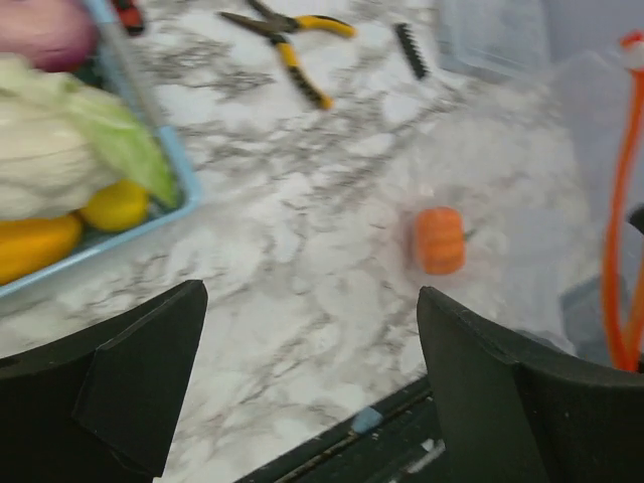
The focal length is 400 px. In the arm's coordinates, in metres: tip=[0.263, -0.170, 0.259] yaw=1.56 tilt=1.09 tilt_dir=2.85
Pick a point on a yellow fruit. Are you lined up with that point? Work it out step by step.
Yellow fruit: pixel (117, 208)
Where the gripper would land if lowered straight down: (193, 300)
Error right in the picture ~ -0.068 m
Error up in the picture ~ 0.067 m
Picture right, in the arm's axes = (cos(yaw), sin(yaw)) = (cos(1.56), sin(1.56)) = (0.011, 1.000)
Picture up, in the arm's axes = (-sin(yaw), cos(yaw)) = (-1.000, 0.011)
Move = error right * picture right + error up * picture up = -0.068 * (0.011, 1.000) + 0.067 * (-1.000, 0.011) = (-0.068, -0.067) m
Goal = tip + move = (0.263, -0.170) + (-0.068, -0.067) = (0.195, -0.237) m
Distance to move = sqrt((-0.068)**2 + (-0.067)**2) = 0.095 m
Lined up (within 0.02 m)? 0.095 >= 0.02, so no
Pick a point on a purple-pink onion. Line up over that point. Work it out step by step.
Purple-pink onion: pixel (52, 32)
Where the gripper would land if lowered straight down: (193, 300)
Error right in the picture ~ -0.112 m
Error up in the picture ~ 0.172 m
Picture right, in the arm's axes = (cos(yaw), sin(yaw)) = (cos(1.56), sin(1.56)) = (0.011, 1.000)
Picture up, in the arm's axes = (-sin(yaw), cos(yaw)) = (-1.000, 0.011)
Move = error right * picture right + error up * picture up = -0.112 * (0.011, 1.000) + 0.172 * (-1.000, 0.011) = (-0.173, -0.110) m
Goal = tip + move = (0.263, -0.170) + (-0.173, -0.110) = (0.090, -0.280) m
Distance to move = sqrt((-0.173)**2 + (-0.110)**2) = 0.205 m
Lined up already (within 0.02 m)? 0.205 >= 0.02, so no
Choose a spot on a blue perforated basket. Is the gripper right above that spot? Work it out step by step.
Blue perforated basket: pixel (117, 64)
Where the gripper would land if lowered straight down: (193, 300)
Error right in the picture ~ -0.075 m
Error up in the picture ~ 0.175 m
Picture right, in the arm's axes = (cos(yaw), sin(yaw)) = (cos(1.56), sin(1.56)) = (0.011, 1.000)
Picture up, in the arm's axes = (-sin(yaw), cos(yaw)) = (-1.000, 0.011)
Move = error right * picture right + error up * picture up = -0.075 * (0.011, 1.000) + 0.175 * (-1.000, 0.011) = (-0.176, -0.073) m
Goal = tip + move = (0.263, -0.170) + (-0.176, -0.073) = (0.087, -0.243) m
Distance to move = sqrt((-0.176)**2 + (-0.073)**2) = 0.191 m
Lined up (within 0.02 m)? 0.191 >= 0.02, so no
